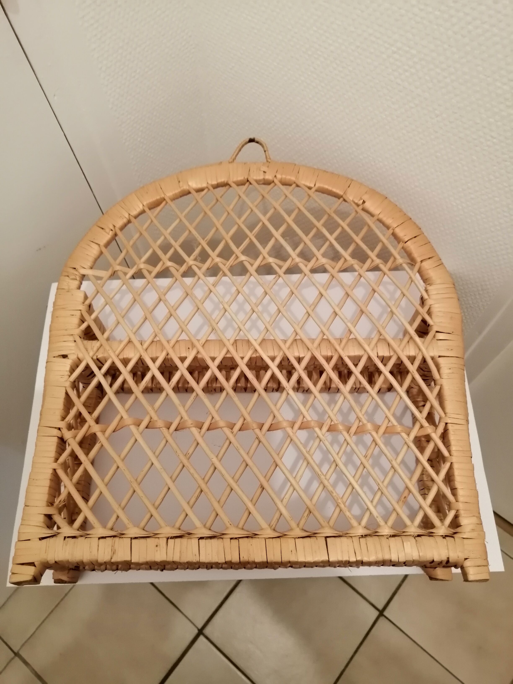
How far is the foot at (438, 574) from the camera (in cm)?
60.0
